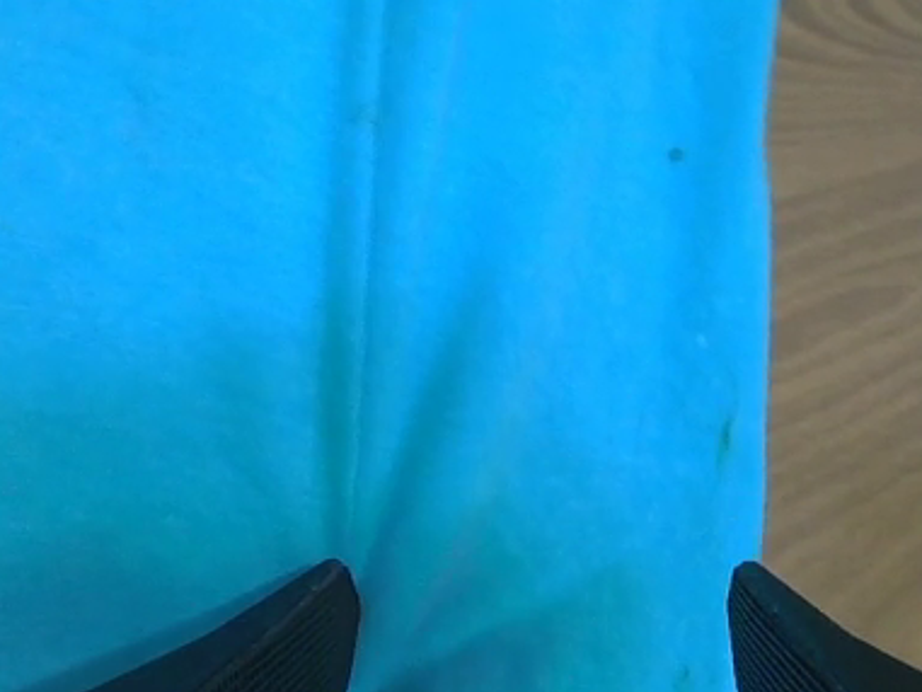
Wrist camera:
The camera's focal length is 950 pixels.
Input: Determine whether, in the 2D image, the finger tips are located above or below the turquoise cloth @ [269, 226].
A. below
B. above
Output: A
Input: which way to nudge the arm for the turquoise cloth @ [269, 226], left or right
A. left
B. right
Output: A
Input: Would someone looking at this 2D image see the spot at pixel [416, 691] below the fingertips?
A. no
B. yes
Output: B
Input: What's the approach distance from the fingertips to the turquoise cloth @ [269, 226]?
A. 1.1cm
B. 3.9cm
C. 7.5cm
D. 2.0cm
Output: B
